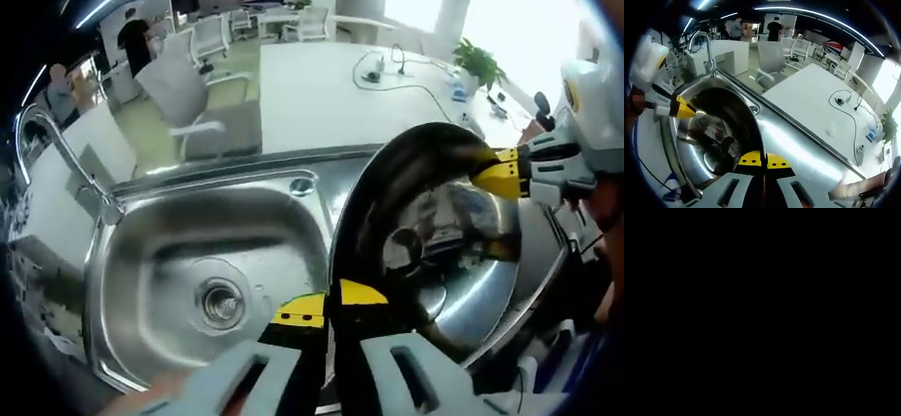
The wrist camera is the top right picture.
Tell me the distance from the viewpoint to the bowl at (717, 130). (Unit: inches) 6.1 in
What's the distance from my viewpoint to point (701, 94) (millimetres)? 135 mm
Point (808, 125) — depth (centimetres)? 38.8 cm
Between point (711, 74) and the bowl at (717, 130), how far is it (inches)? 18.8 in
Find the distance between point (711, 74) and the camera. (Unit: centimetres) 47.3 cm
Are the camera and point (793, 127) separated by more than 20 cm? Yep
